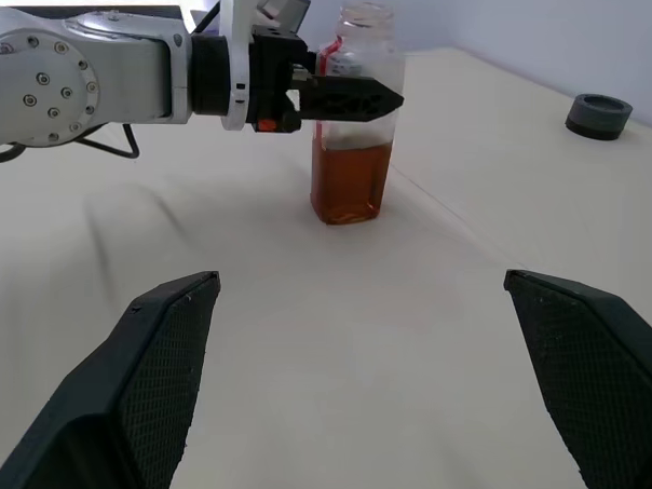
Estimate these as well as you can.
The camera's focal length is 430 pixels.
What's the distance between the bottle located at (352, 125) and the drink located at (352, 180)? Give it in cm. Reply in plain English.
About 4.6 centimeters, straight-line.

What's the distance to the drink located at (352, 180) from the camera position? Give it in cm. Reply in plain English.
Roughly 33.3 centimeters.

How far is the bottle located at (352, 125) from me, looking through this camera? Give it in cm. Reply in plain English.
Roughly 30.4 centimeters from the viewpoint.

